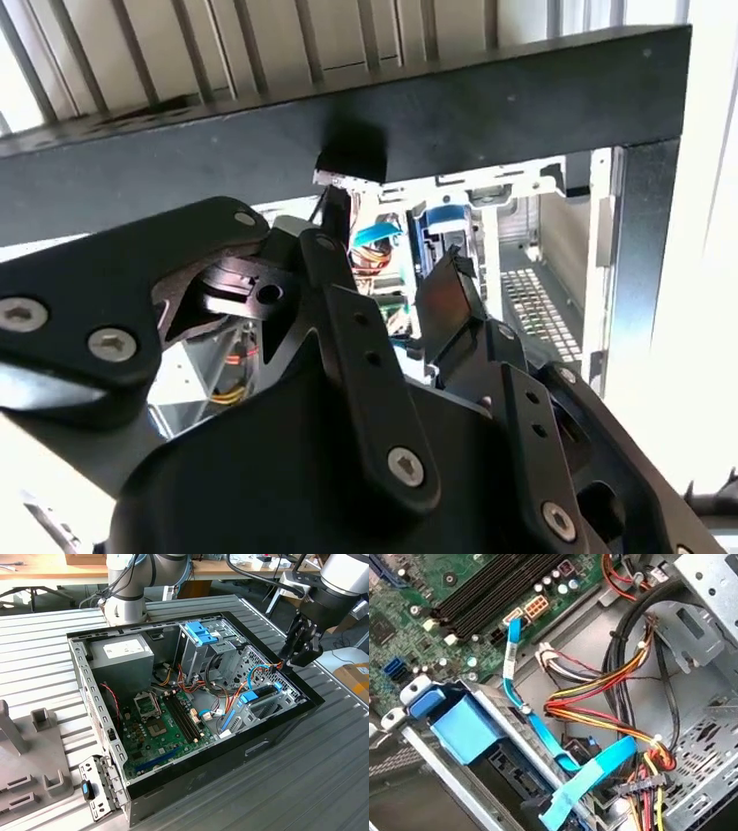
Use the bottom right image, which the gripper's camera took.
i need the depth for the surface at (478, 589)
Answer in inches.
Roughly 13.4 inches.
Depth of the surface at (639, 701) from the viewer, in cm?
The camera is 34.4 centimetres from the surface at (639, 701).
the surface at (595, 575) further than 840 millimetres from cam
No.
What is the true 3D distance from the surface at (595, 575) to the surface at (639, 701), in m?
0.114 metres or so.
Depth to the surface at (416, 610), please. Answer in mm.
The camera is 346 millimetres from the surface at (416, 610).
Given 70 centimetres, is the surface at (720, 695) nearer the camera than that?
Yes.
